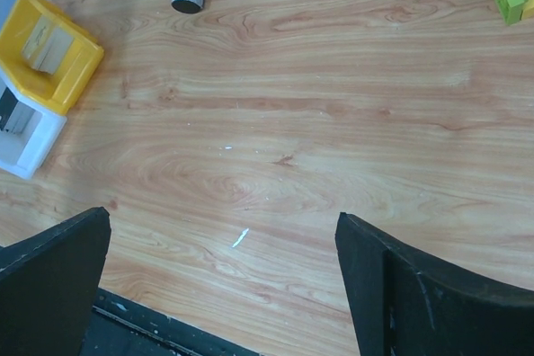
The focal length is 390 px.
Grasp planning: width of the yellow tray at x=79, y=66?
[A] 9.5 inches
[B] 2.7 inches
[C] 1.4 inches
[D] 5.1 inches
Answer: D
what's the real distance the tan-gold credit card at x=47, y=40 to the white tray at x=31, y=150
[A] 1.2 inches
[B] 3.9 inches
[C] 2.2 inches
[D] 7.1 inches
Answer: D
